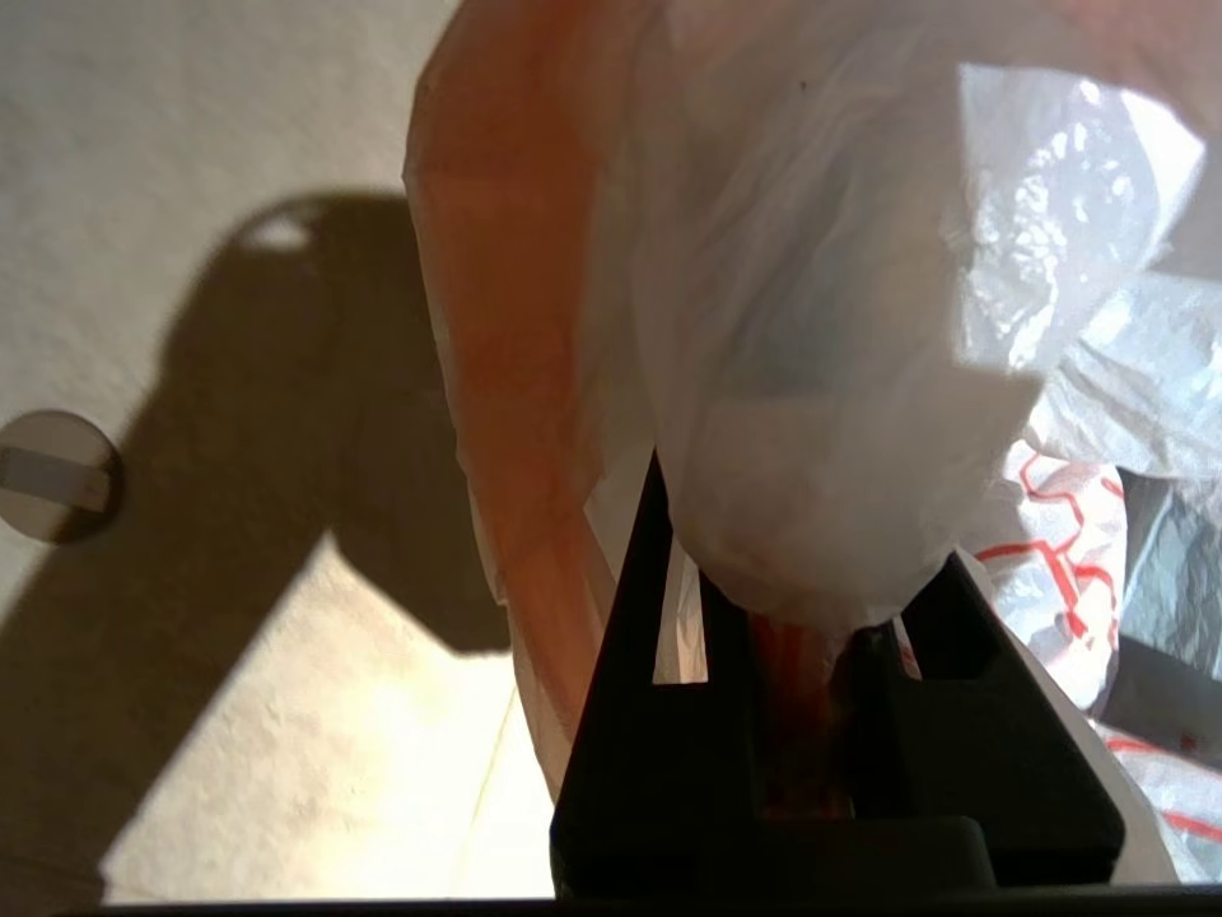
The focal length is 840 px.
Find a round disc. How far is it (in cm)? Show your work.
Position in the image: (51, 475)
Edges: (54, 409), (54, 545)
Size in the image = 545 − 409 = 136 px
True size ≈ 6.2 cm
Distance from the camera = focal length × true size / size in the image = 840 × 6.2 / 136 = 38.3 cm
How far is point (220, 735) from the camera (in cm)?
39.1
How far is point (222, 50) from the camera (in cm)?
34.0
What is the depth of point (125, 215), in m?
0.357
